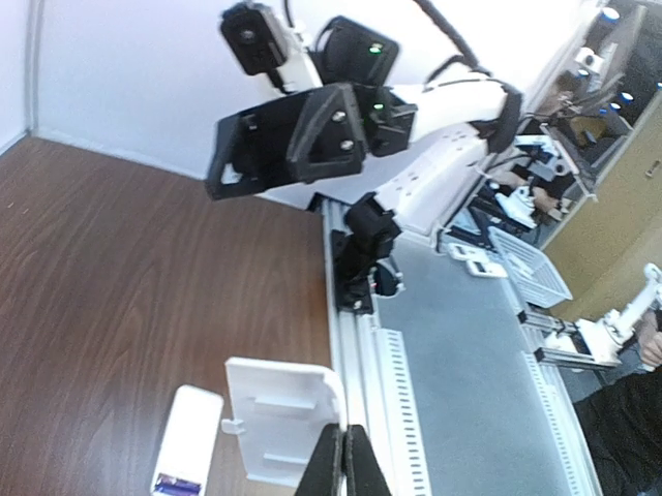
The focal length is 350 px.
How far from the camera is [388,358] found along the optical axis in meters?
0.527

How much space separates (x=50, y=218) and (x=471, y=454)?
75.2 cm

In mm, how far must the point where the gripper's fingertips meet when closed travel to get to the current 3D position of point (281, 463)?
23

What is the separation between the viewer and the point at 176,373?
36.9cm

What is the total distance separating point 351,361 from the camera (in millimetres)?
494

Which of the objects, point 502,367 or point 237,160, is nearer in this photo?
point 237,160

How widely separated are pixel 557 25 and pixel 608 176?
97.06 inches

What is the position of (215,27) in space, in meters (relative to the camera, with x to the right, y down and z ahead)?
(-0.226, -0.421, 0.511)

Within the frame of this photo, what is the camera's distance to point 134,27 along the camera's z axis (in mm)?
483

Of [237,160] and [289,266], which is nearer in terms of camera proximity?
[237,160]

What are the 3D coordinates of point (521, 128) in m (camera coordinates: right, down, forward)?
(0.383, -0.274, 0.632)

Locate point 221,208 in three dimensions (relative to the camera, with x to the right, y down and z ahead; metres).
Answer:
(-0.217, -0.092, 0.612)

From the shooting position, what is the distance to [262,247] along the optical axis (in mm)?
585

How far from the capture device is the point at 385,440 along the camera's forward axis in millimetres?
419

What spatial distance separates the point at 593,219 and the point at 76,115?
316.5 cm

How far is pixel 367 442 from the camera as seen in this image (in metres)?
0.080

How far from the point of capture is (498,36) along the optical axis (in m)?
0.531

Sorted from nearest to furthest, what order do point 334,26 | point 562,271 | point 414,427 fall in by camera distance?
point 334,26
point 414,427
point 562,271

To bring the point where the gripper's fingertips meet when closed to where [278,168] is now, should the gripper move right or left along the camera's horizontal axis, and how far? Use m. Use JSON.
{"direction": "left", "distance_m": 0.048}

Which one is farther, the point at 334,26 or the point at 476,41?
the point at 476,41

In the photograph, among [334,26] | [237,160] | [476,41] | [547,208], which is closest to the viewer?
[237,160]

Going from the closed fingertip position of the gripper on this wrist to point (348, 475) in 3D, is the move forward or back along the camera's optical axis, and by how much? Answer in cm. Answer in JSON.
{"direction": "back", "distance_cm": 2.4}

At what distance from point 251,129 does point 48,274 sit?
1.222 feet

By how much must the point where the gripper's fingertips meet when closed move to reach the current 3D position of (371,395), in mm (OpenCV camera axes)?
(44, 140, 372)

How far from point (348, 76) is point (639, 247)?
2.693 m

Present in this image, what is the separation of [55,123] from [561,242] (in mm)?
3270

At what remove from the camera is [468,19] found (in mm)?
512
